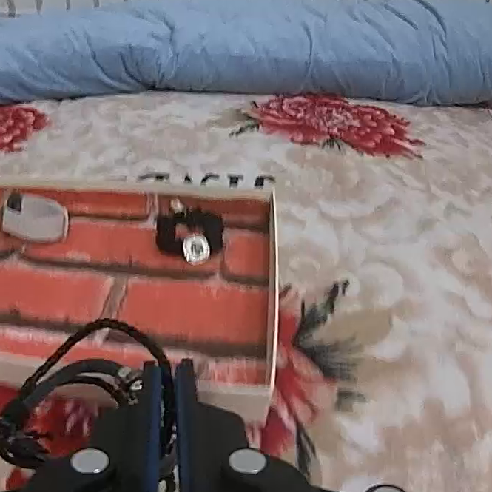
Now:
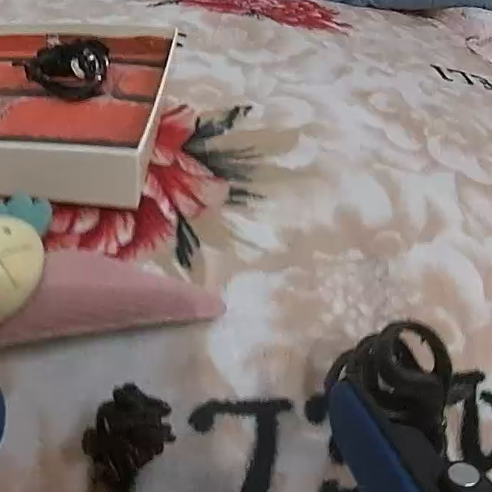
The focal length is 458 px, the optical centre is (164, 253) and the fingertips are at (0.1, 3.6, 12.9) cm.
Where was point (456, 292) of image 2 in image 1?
out of view
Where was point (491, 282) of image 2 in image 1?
out of view
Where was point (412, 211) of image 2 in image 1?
[487, 397]
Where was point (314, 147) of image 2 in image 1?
[406, 331]
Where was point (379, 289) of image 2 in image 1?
[455, 480]
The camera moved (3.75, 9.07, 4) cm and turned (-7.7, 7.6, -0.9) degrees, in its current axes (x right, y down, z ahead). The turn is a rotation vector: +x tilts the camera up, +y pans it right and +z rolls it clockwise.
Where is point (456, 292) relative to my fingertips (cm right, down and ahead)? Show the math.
In image 1: out of view, so can't triangulate
Depth by eye ≈ 19.9 cm
Right of the camera ≈ 15.0 cm
Down from the camera ≈ 2.0 cm
From the fingertips = (right, down, depth) - fingertips = (15.0, 2.0, 19.9) - (0.1, 3.6, 12.9) = (14.9, -1.6, 7.0) cm
If I closed now, would that point be between the fingertips? no
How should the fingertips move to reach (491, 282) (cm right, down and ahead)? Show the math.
In image 1: out of view, so can't triangulate
Depth by eye ≈ 20.5 cm
Right of the camera ≈ 18.1 cm
Down from the camera ≈ 1.6 cm
From the fingertips = (right, down, depth) - fingertips = (18.1, 1.6, 20.5) - (0.1, 3.6, 12.9) = (18.0, -2.0, 7.6) cm
If I closed now, would that point be between the fingertips? no
